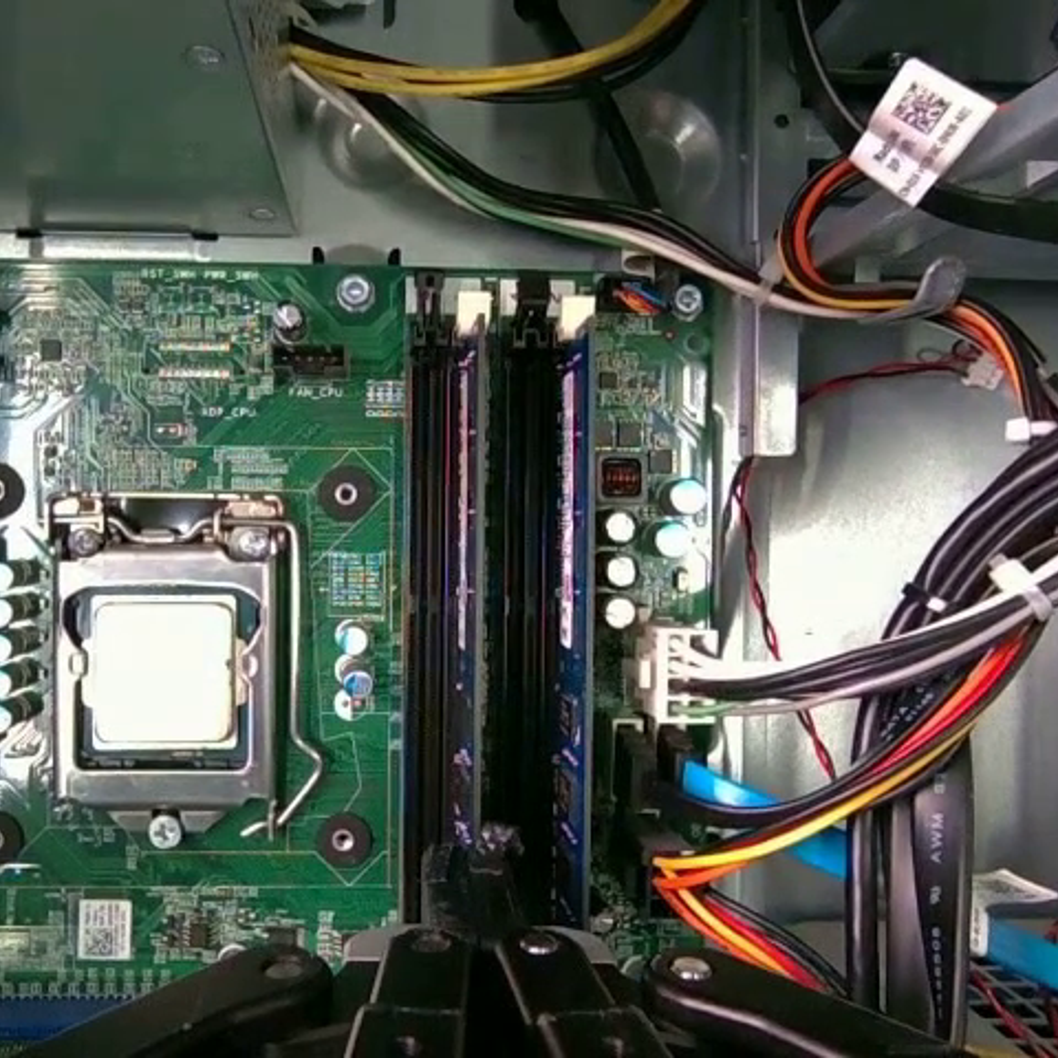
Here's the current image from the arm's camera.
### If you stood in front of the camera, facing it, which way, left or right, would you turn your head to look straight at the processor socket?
Right.

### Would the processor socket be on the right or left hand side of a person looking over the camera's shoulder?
Left.

